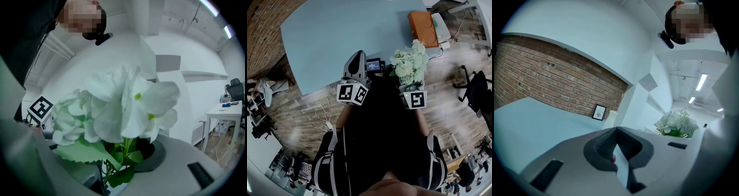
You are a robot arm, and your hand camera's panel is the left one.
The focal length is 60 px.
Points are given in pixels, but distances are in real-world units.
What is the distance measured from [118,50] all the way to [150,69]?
673 millimetres

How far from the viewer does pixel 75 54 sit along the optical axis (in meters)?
1.156

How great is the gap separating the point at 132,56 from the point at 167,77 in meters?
0.615

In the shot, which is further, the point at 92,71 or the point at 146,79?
the point at 92,71

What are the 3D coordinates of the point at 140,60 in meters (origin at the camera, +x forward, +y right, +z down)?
(0.758, 0.282, -0.599)

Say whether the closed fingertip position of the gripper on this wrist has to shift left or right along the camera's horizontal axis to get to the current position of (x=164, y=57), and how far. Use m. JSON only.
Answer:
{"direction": "right", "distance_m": 0.507}

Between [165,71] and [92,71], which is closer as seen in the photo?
[165,71]

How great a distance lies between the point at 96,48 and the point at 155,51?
48.63 inches

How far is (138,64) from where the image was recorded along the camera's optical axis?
754mm

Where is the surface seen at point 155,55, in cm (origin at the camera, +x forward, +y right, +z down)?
(50.5, 38.9, -50.4)

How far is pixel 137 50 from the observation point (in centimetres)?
79.6

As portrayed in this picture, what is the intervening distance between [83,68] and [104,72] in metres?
0.517

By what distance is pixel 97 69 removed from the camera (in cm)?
87.4

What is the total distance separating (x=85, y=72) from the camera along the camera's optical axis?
927mm

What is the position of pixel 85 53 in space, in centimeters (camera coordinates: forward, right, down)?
(103.7, -87.2, -111.6)

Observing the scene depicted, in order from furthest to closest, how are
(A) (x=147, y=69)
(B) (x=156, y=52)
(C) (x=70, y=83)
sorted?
(C) (x=70, y=83) → (A) (x=147, y=69) → (B) (x=156, y=52)

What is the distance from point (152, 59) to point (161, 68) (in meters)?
0.155

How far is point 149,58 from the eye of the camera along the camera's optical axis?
25.53 inches

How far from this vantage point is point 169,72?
0.592 metres

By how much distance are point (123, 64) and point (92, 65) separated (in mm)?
573

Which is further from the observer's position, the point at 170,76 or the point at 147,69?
the point at 147,69

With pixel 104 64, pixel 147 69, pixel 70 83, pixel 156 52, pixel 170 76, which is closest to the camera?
pixel 156 52

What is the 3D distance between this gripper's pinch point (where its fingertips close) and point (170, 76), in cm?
87.1

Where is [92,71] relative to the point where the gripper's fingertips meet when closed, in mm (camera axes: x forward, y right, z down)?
(786, -509, -564)

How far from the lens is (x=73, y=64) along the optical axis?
1074 mm

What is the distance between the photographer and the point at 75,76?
975 millimetres
